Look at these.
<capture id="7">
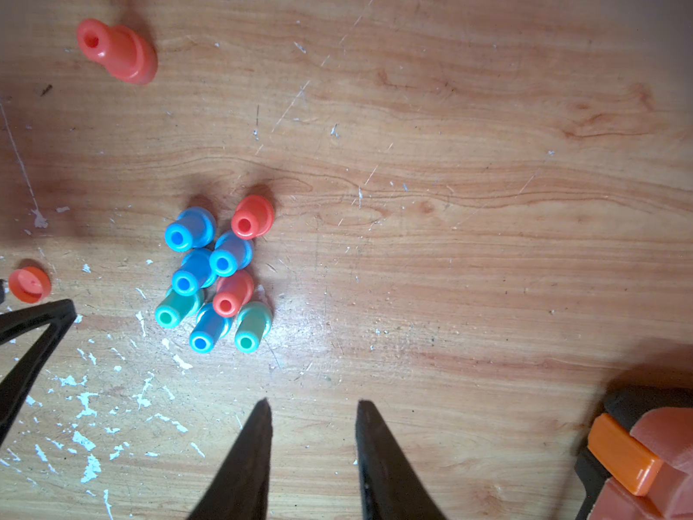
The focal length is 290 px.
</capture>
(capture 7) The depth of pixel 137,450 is 258 mm.
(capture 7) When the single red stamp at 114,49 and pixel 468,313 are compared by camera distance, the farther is pixel 468,313.
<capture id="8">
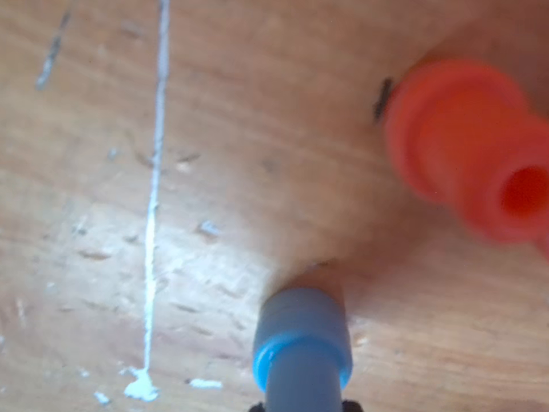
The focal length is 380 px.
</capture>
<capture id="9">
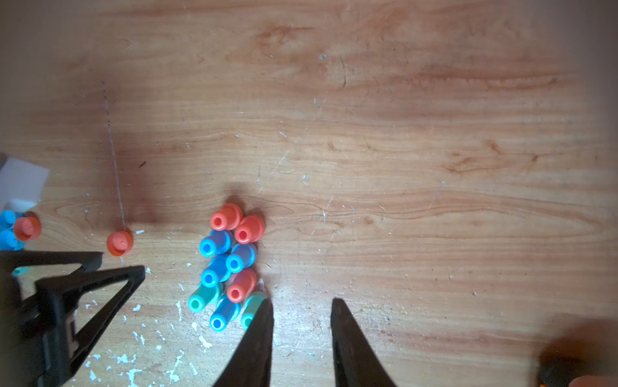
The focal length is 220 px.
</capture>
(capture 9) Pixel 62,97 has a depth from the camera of 255 mm.
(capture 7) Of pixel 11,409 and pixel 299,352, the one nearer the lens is pixel 11,409.
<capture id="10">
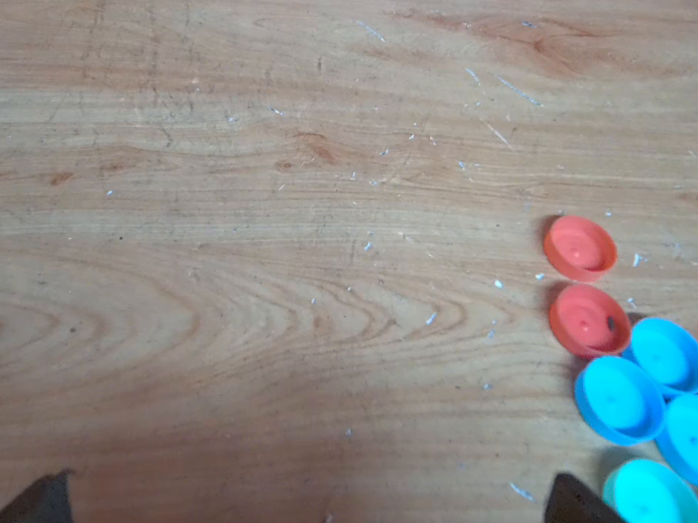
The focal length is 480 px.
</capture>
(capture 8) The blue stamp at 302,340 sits 92 mm from the camera.
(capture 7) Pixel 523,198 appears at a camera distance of 213 mm.
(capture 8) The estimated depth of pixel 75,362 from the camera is 123 mm.
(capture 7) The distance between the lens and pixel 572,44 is 187 mm.
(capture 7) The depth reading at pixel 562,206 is 217 mm.
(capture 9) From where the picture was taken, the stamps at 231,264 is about 206 mm away.
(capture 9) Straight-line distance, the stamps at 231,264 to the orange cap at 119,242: 145 mm.
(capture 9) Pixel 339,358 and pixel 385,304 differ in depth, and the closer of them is pixel 339,358.
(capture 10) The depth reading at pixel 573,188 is 231 mm.
